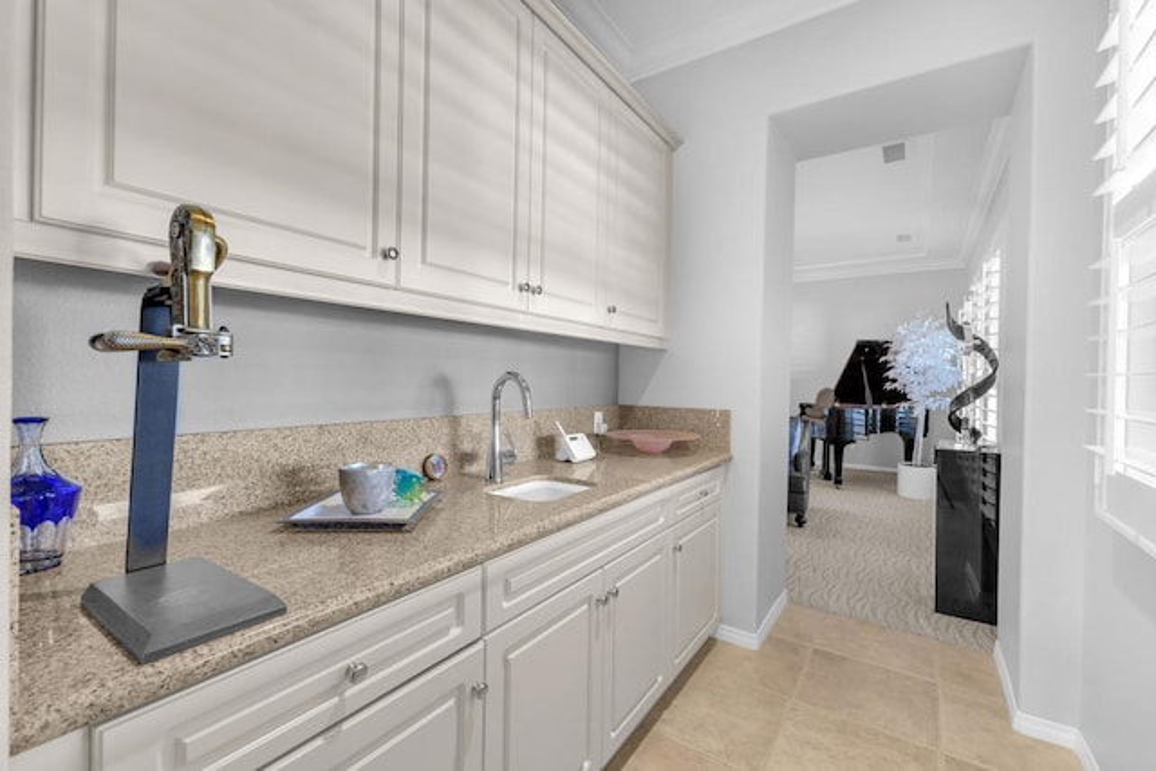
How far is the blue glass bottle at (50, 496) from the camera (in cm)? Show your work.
Opposite edges: (45, 416), (45, 571)
True size ≈ 26.1 cm
Size in pixels = 571 - 416 = 155 px
Focal length ≈ 530 px
Depth = focal length × true size / size in pixels = 530 × 26.1 / 155 = 89.2 cm
